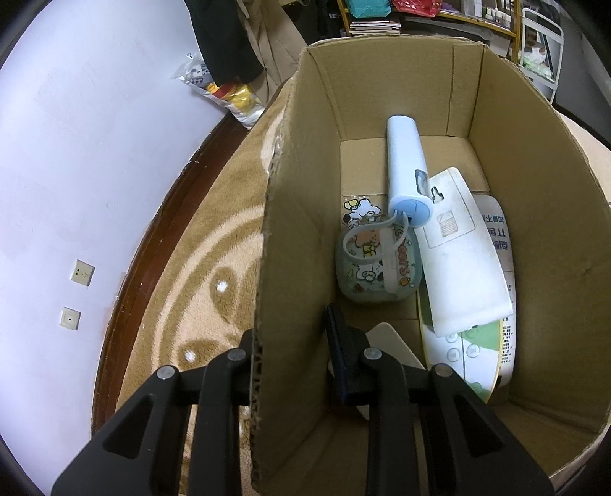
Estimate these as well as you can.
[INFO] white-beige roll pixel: no white-beige roll in this image
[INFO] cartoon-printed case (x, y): [377, 267]
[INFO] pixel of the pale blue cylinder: [404, 168]
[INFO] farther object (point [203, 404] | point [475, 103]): point [475, 103]
